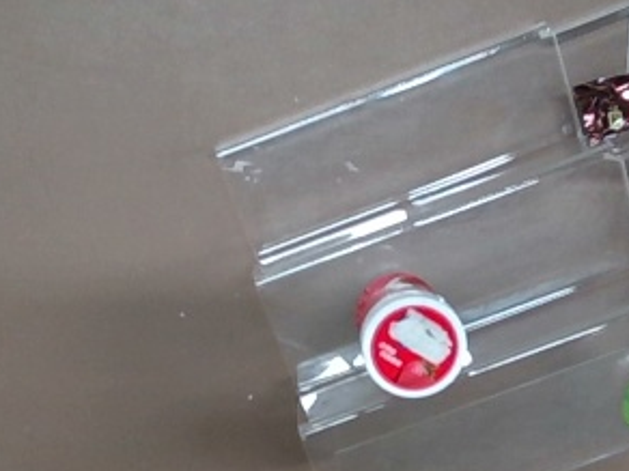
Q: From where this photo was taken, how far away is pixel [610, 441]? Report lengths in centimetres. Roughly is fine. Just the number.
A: 51
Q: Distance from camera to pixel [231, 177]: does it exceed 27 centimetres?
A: yes
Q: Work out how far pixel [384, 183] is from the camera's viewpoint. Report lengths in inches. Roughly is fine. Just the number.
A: 23
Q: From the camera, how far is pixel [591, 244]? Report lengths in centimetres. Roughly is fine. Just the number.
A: 58
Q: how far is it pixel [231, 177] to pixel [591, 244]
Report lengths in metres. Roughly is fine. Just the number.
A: 0.25
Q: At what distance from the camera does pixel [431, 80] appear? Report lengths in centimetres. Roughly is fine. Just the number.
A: 56
